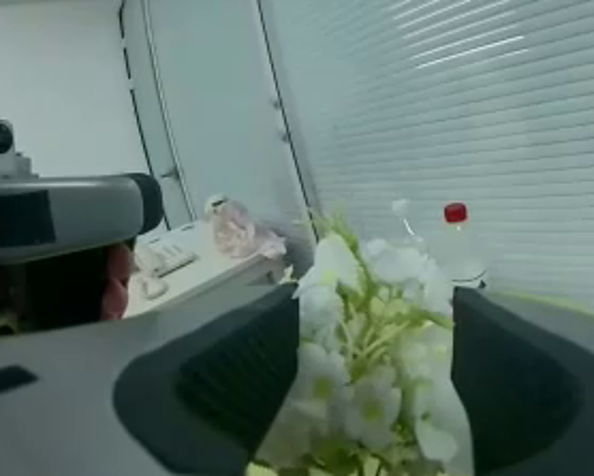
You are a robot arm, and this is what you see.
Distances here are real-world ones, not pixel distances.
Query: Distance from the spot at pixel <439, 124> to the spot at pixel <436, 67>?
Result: ~4 in
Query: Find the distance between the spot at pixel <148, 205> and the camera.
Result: ~6 in
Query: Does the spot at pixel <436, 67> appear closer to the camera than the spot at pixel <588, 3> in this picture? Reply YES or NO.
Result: NO
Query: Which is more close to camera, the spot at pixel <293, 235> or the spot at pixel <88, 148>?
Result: the spot at pixel <293, 235>
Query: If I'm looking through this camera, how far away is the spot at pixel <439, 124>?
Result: ~21 in
